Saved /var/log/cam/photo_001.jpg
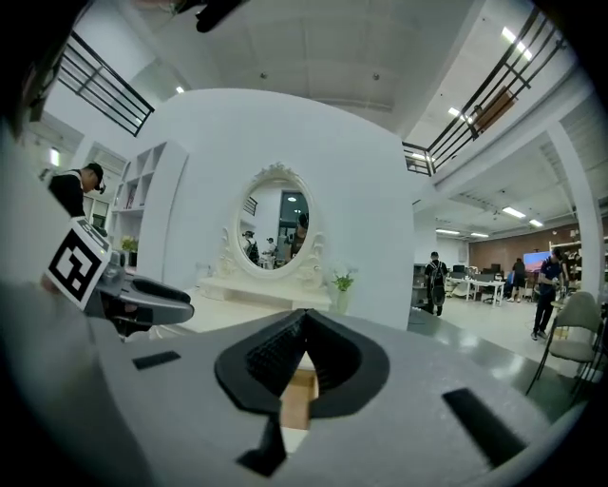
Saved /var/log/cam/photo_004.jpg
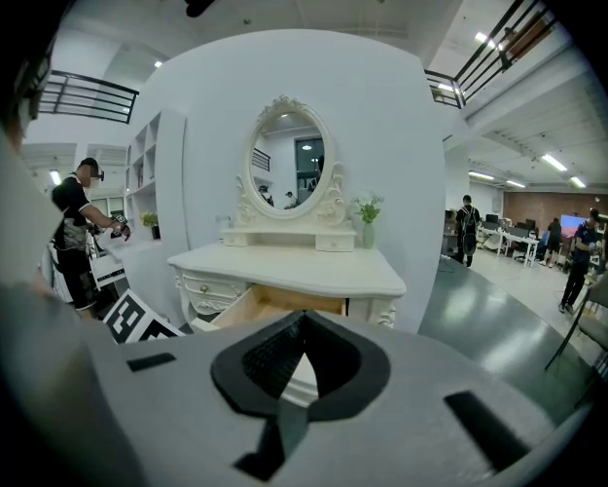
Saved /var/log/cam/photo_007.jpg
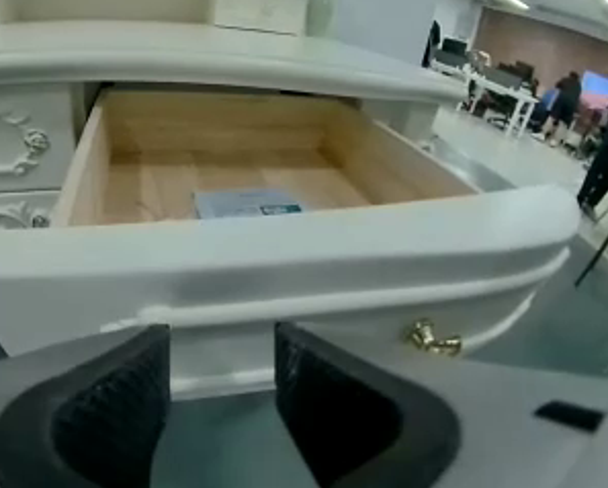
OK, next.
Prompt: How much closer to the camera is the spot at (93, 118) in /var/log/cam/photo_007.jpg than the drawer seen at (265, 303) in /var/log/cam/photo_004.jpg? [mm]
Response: 309

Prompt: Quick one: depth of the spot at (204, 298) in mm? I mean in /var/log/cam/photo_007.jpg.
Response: 112

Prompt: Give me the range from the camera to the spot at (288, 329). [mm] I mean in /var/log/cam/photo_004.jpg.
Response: 84

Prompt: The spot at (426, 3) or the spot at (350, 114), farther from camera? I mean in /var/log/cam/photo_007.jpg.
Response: spot at (426, 3)

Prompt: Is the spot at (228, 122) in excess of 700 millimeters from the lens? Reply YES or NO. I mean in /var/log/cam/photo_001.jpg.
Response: YES

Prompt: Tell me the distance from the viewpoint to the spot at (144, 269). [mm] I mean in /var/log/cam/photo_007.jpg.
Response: 99

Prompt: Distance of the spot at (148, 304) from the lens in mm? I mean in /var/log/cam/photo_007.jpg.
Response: 106

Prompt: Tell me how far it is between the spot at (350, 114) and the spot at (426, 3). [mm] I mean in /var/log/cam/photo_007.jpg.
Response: 711

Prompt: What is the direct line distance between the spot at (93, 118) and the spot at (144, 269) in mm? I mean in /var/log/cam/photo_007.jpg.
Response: 190

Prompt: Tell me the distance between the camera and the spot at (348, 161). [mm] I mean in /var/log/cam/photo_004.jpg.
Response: 661

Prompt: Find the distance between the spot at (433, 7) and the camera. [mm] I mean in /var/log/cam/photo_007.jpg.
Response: 759

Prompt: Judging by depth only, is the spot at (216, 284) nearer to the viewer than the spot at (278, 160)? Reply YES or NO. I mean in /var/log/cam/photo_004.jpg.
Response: YES

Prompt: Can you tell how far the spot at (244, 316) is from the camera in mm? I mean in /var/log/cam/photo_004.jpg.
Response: 425

